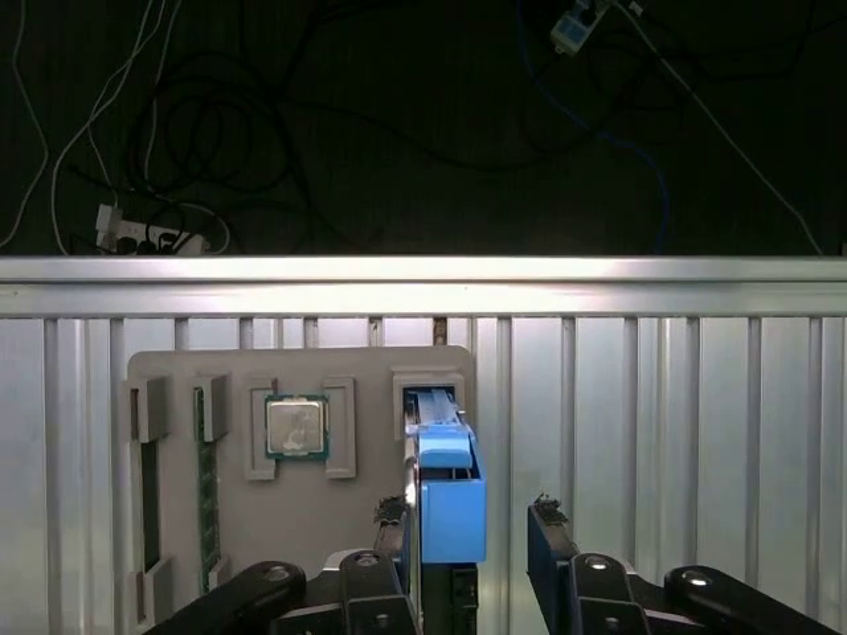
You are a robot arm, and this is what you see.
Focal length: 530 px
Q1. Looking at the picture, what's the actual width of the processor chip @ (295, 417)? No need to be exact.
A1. approx. 3 centimetres

